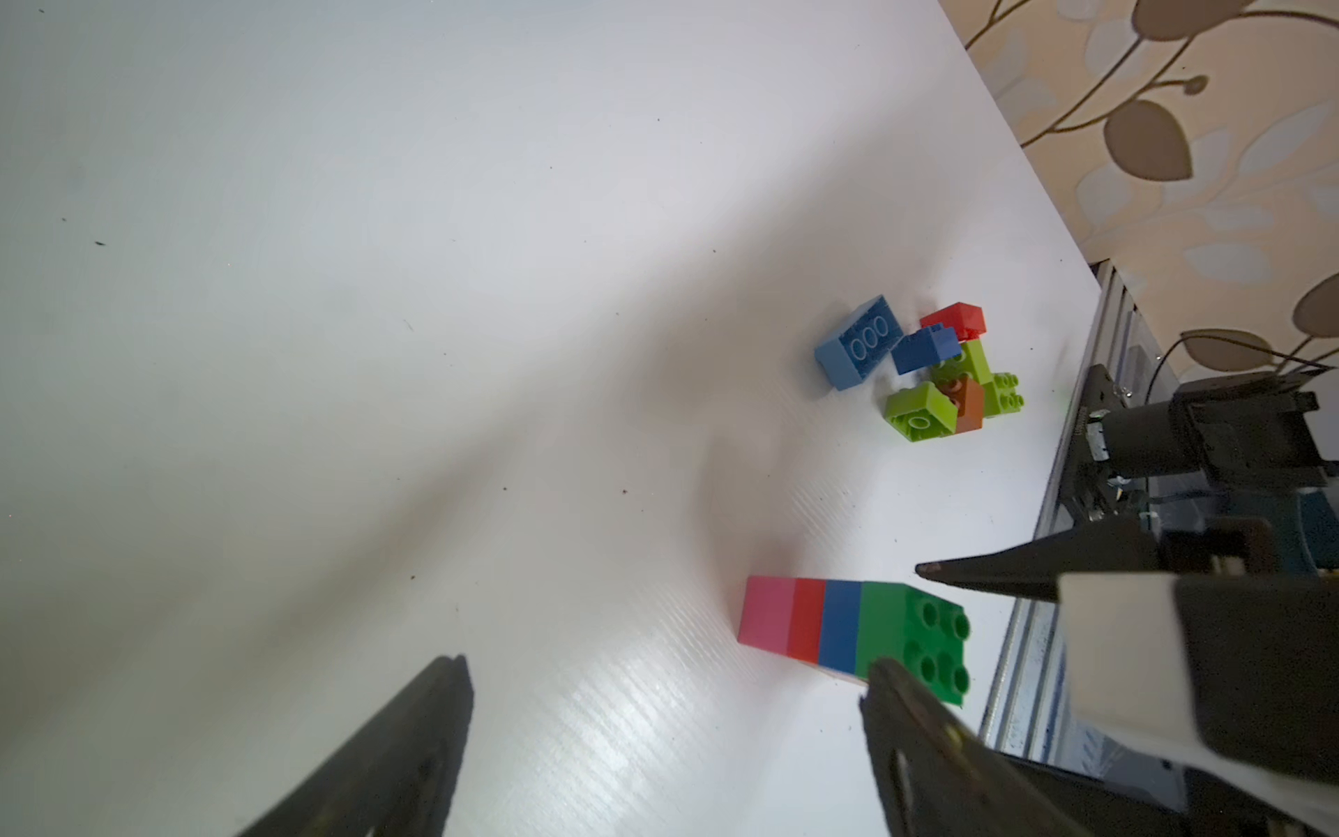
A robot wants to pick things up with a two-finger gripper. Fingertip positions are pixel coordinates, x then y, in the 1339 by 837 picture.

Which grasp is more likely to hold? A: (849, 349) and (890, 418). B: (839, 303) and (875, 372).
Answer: B

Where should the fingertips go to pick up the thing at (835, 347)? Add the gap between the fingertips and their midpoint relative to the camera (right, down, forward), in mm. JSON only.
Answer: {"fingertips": [[835, 280], [868, 412]], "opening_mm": 87, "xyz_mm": [123, -45, 313]}

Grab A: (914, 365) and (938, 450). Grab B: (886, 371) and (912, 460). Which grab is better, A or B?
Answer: B

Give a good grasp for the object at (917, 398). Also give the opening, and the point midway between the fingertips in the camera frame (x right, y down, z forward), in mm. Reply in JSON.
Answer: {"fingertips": [[891, 361], [929, 473]], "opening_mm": 77, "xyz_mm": [169, 0, 326]}

